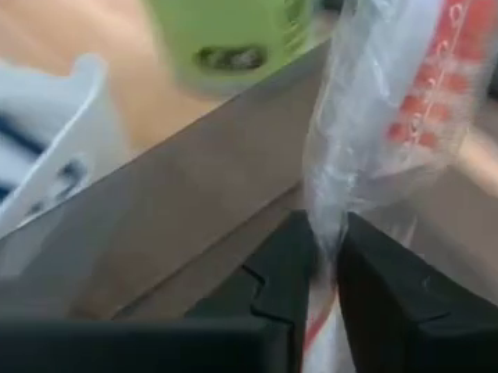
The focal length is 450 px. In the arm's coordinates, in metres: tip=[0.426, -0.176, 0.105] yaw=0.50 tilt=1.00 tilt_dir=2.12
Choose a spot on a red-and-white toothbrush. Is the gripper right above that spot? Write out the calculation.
Red-and-white toothbrush: at (430, 25)
Going straight down, the gripper lands at: (332, 226)
Offset right in the image ≈ 0.020 m
Offset up in the image ≈ 0.020 m
Image right, in the arm's axes = (cos(yaw), sin(yaw)) = (cos(0.50), sin(0.50)) = (0.878, 0.479)
Image up, in the arm's axes = (-sin(yaw), cos(yaw)) = (-0.479, 0.878)
Move = offset right × image right + offset up × image up = 0.020 × (0.878, 0.479) + 0.020 × (-0.479, 0.878) = (0.008, 0.027) m
Target = tip + move = (0.426, -0.176) + (0.008, 0.027) = (0.434, -0.149) m
Length of the move = √(0.008² + 0.027²) = 0.028 m
Lined up (within 0.02 m)? 0.028 ≥ 0.02, so no
